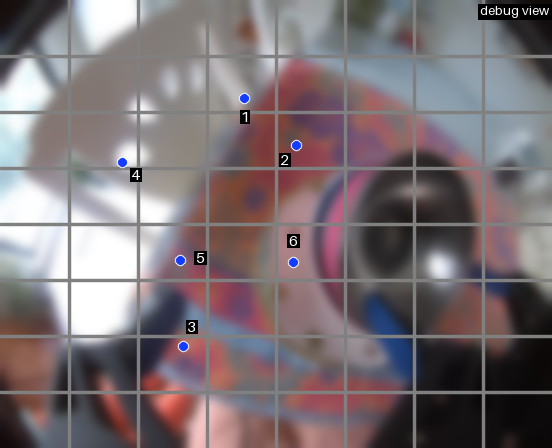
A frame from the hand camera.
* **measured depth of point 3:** 20 cm
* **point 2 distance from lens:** 29 cm
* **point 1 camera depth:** 44 cm
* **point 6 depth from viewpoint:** 20 cm
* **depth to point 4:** 24 cm
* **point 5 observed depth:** 23 cm
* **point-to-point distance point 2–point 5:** 22 cm
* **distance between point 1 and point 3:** 51 cm
